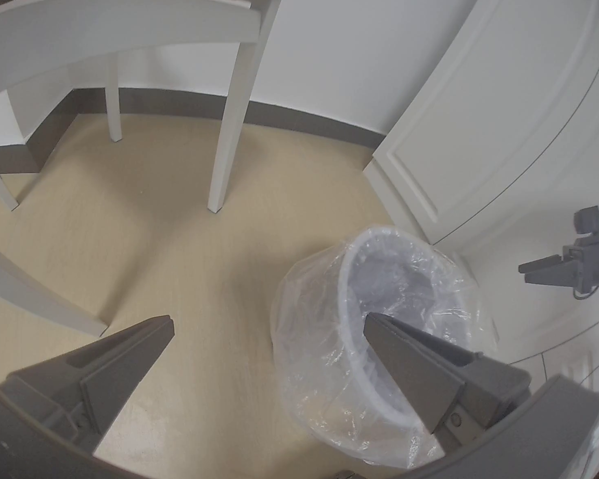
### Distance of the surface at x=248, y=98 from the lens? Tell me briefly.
Roughly 256 mm.

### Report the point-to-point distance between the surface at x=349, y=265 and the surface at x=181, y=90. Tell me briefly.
It's about 695 mm.

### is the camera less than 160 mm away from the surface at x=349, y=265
no

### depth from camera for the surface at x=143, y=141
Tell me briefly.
About 444 mm.

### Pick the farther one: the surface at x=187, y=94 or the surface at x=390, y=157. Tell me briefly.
The surface at x=390, y=157.

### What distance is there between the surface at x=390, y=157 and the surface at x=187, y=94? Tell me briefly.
Roughly 721 mm.

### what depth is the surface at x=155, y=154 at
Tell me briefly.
I'd say 442 mm.

